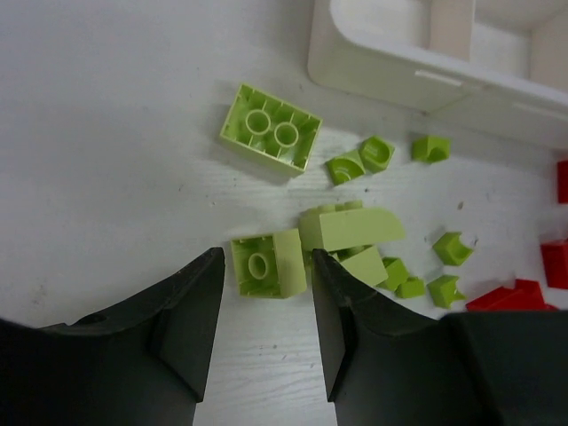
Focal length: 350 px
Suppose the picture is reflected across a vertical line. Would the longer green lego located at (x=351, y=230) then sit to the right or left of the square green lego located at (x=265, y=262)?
left
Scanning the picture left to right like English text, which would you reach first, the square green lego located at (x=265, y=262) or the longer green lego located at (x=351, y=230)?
the square green lego
